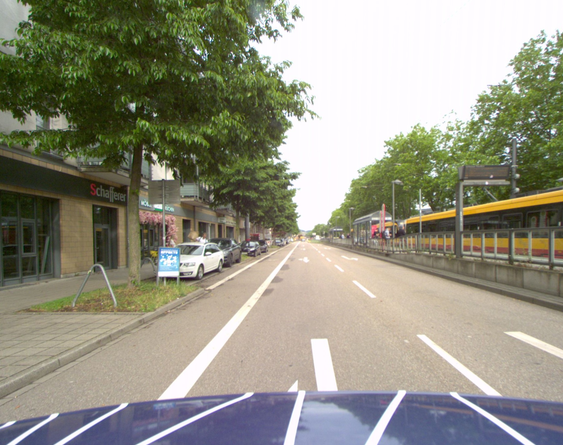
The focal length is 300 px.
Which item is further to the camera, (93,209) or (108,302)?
(93,209)

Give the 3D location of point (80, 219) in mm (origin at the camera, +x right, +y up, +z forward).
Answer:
(-8010, 87, 12585)

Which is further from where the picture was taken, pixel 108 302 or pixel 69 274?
pixel 69 274

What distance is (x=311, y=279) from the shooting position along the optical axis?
39.0 feet

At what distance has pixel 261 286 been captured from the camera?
10.6 meters

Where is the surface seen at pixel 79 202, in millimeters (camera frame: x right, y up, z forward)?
(-8055, 751, 12661)

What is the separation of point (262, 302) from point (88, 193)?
31.1 ft

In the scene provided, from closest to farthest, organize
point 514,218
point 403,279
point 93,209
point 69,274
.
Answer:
1. point 403,279
2. point 69,274
3. point 93,209
4. point 514,218

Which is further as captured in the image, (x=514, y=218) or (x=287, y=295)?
(x=514, y=218)

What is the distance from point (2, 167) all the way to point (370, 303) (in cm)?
1119

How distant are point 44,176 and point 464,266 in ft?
47.4

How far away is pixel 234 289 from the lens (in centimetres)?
1019

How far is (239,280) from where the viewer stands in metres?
12.6

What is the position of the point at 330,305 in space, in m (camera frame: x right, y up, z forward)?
(1.25, -2.07, 7.13)

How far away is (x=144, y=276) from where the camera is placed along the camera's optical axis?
43.8 feet

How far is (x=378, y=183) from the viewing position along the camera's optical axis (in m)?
56.8

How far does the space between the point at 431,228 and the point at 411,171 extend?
12.3 m

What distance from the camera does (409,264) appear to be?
14.2 metres

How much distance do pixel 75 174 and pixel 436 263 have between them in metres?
14.7

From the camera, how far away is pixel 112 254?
48.9 ft

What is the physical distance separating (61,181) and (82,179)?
4.74 feet

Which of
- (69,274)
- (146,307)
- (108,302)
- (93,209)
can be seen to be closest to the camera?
(108,302)

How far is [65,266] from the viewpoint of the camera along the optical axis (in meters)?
11.7
